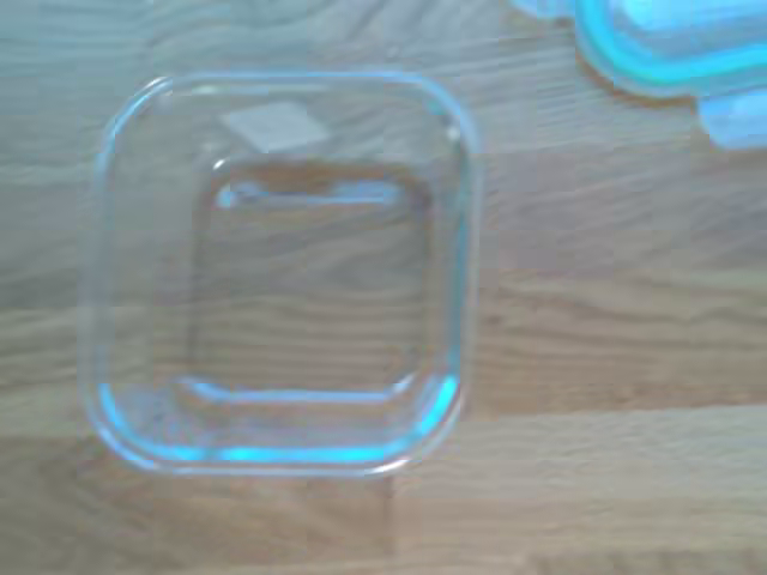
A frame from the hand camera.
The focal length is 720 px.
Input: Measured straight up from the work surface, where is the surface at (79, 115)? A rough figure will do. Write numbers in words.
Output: zero centimetres
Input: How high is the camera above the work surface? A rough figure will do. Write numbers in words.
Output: twenty-eight centimetres
